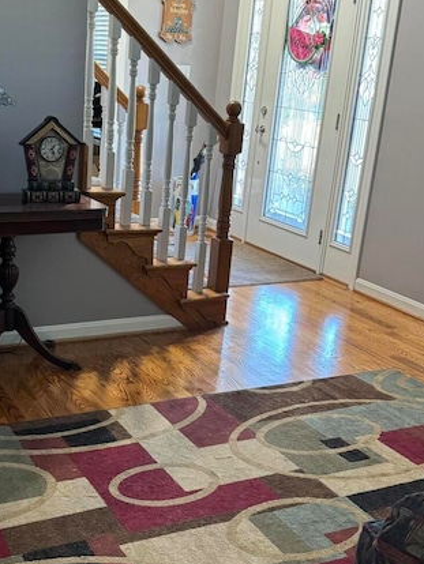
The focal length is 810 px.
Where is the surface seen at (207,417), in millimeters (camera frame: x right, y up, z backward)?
(-19, -558, -3328)

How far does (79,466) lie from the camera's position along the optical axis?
111 inches

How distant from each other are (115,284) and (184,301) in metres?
0.41

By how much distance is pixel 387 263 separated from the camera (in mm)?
5124

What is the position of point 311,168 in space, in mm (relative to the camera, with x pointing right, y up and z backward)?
(673, 778, -5724)

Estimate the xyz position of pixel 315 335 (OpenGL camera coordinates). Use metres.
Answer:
(0.55, -0.29, -4.44)

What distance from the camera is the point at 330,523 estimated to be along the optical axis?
264 cm

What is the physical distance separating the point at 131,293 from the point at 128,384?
70 cm

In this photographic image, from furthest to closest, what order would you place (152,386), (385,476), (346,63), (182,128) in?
1. (182,128)
2. (346,63)
3. (152,386)
4. (385,476)

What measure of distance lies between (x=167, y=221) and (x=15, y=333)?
0.95 metres

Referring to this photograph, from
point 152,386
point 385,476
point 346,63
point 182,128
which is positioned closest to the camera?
point 385,476

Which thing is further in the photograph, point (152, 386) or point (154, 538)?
point (152, 386)

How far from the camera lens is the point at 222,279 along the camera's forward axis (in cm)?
440

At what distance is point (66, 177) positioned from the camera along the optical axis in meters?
3.54

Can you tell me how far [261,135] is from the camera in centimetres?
618

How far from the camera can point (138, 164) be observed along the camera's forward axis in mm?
5825

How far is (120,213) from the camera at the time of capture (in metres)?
4.07

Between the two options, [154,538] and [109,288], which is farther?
[109,288]

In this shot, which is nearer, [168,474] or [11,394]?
[168,474]

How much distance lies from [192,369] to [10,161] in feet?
4.21

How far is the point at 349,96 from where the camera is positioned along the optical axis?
5324mm

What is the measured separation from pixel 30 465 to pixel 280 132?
3.81 m

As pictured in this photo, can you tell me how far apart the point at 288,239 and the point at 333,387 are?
2341 millimetres
